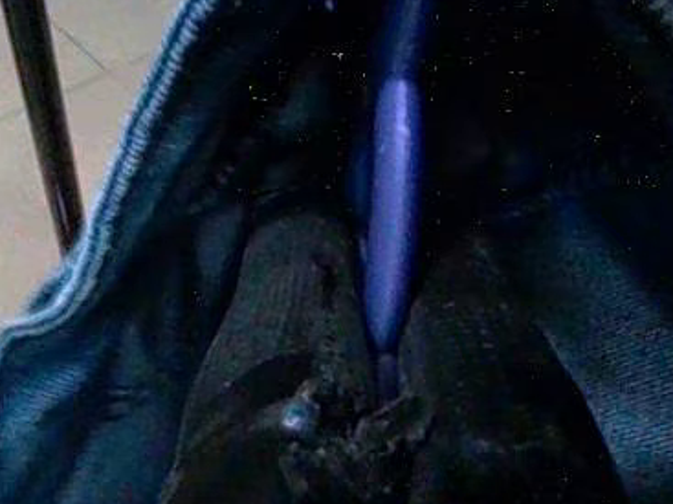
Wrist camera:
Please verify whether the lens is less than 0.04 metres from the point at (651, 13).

no

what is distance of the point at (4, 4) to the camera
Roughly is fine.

Maybe 37 centimetres.

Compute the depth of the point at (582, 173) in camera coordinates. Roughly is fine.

9 centimetres from the camera.

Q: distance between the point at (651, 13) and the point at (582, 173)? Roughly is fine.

Best guess: 4 centimetres.

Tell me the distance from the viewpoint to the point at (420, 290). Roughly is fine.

Looks like 7 centimetres.

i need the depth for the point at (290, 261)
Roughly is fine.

Roughly 7 centimetres from the viewpoint.

